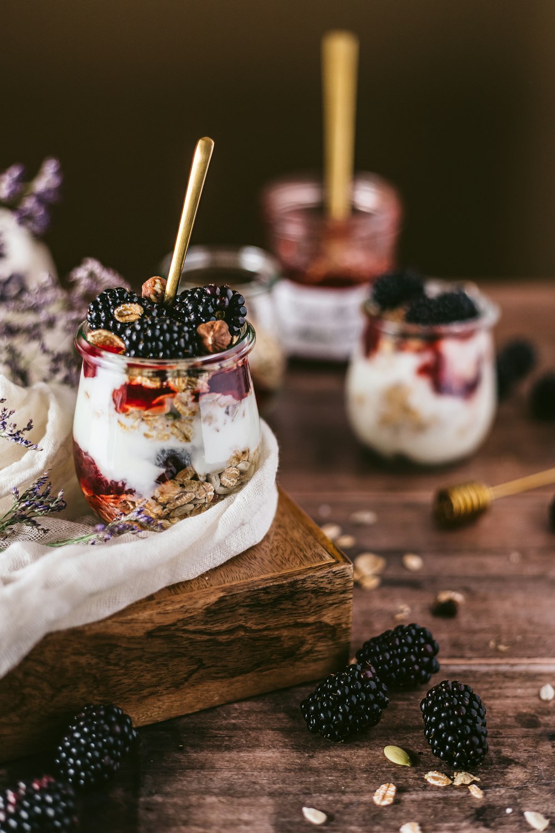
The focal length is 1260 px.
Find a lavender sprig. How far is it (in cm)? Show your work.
Pixel: (116, 528)
Opposite edges: (46, 546), (155, 518)
Span in pixels = sqrt((155 - 46)^2 + (546 - 518)^2) = 113 px
Physical span: about 4.0 cm
Depth = focal length * physical span / span in pixels = 1260 * 4.0 / 113 = 44.6 cm
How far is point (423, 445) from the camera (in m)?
0.635
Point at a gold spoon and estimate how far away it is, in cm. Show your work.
Pixel: (338, 119)
Opposite edges: (337, 219), (340, 31)
Span in pixels = sqrt((340 - 337)^2 + (219 - 31)^2) = 188 px
Physical span: about 11.5 cm
Depth = focal length * physical span / span in pixels = 1260 * 11.5 / 188 = 77.1 cm
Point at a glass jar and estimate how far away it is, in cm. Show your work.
Pixel: (165, 429)
Opposite edges: (75, 451), (256, 407)
Span in pixels = sqrt((256 - 75)^2 + (451 - 407)^2) = 186 px
Physical span: about 6.6 cm
Depth = focal length * physical span / span in pixels = 1260 * 6.6 / 186 = 44.7 cm
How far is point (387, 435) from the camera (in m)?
0.637
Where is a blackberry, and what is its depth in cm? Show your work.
Pixel: (455, 724)
Opposite edges: (443, 680), (468, 766)
Span in pixels = sqrt((468 - 443)^2 + (766 - 680)^2) = 90 px
Physical span: about 3.2 cm
Depth = focal length * physical span / span in pixels = 1260 * 3.2 / 90 = 44.8 cm
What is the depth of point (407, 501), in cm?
61.8
